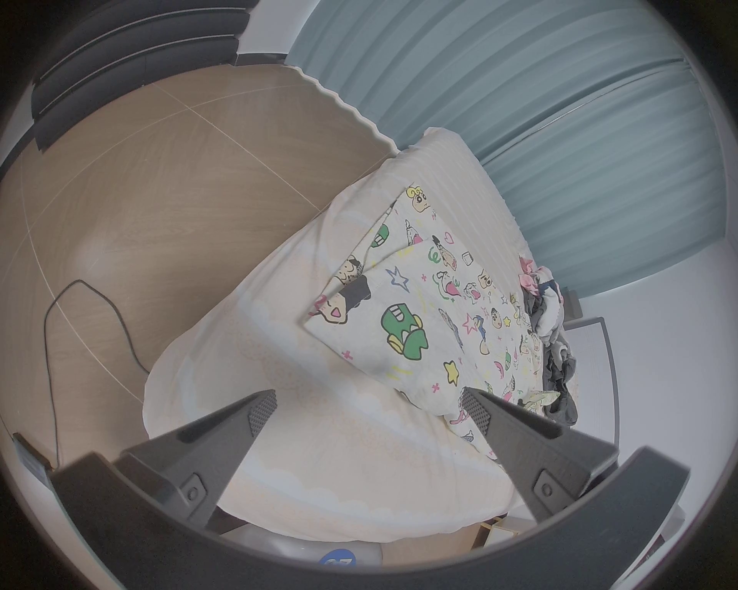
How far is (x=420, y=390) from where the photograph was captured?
148 millimetres

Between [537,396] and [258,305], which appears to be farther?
[537,396]

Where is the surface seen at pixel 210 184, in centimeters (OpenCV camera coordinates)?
(-50.2, -35.5, 48.2)

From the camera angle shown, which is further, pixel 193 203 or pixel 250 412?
pixel 193 203

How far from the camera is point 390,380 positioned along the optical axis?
0.144 m

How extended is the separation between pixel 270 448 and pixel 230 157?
855mm

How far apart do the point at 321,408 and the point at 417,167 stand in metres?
0.440

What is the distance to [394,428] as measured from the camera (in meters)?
0.138

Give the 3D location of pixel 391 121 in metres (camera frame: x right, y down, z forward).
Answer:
(0.161, -1.236, 1.135)

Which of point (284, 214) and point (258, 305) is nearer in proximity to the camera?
point (258, 305)

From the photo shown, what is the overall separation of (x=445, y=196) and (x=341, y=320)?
1.282 feet

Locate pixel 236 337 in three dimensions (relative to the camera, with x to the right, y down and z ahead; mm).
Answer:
(-91, 29, 121)

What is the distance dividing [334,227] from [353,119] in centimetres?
146.8

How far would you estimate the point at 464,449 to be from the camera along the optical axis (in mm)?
179

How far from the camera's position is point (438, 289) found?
22.6cm

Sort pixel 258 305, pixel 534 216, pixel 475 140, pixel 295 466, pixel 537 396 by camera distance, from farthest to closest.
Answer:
pixel 534 216
pixel 475 140
pixel 537 396
pixel 258 305
pixel 295 466

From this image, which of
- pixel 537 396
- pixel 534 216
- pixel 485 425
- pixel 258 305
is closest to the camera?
pixel 485 425

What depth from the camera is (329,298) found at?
0.153 m

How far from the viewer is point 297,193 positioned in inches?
26.42

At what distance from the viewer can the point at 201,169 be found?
0.467 m

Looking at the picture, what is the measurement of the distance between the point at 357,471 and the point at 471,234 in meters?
0.463

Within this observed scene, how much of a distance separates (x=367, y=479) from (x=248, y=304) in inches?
6.24

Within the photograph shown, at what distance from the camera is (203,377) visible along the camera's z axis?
0.101 metres
